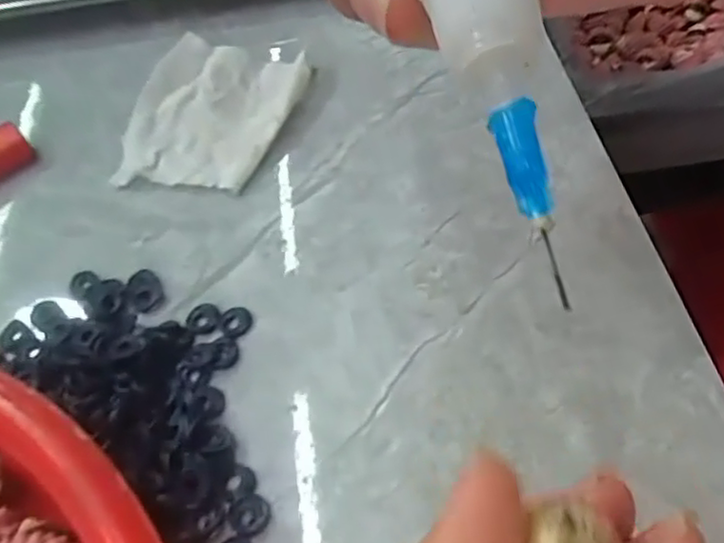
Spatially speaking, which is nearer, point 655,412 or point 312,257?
point 655,412

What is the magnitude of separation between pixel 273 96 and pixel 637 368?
145mm

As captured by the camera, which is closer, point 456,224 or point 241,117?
point 456,224

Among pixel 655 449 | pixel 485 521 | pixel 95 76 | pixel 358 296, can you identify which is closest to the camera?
pixel 485 521

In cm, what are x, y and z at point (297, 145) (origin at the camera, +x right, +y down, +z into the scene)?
(-2.1, -4.2, 21.9)

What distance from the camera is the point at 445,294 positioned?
0.180 metres

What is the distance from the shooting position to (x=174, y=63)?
242mm

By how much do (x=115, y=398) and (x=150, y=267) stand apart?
0.048 metres

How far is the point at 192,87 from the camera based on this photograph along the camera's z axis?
0.235 metres

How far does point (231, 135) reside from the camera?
0.730 ft

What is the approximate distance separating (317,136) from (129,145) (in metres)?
0.067

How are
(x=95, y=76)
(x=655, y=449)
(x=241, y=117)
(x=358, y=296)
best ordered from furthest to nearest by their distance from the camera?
(x=95, y=76), (x=241, y=117), (x=358, y=296), (x=655, y=449)

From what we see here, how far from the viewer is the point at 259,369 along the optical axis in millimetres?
174

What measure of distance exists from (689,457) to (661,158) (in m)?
0.328

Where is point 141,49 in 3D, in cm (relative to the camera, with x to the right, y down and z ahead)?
(-8.8, -8.9, 26.3)

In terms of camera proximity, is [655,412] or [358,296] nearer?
[655,412]

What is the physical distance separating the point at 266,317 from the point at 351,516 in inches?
2.35

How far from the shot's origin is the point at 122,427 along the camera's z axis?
0.162 m

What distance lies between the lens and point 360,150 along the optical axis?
0.215m

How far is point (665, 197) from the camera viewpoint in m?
0.468

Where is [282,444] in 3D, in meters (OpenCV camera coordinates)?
(-0.019, 0.042, 0.161)

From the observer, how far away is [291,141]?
220mm

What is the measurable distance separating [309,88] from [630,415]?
0.479 ft
